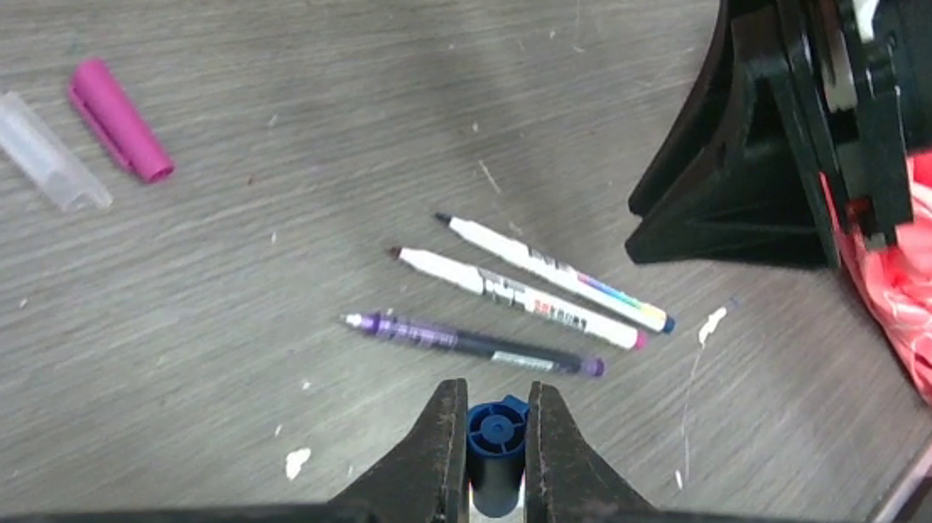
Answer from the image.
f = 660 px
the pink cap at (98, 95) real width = 0.6in
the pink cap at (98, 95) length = 1.7in
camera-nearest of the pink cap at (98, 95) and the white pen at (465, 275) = the pink cap
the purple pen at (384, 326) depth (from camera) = 9.8in
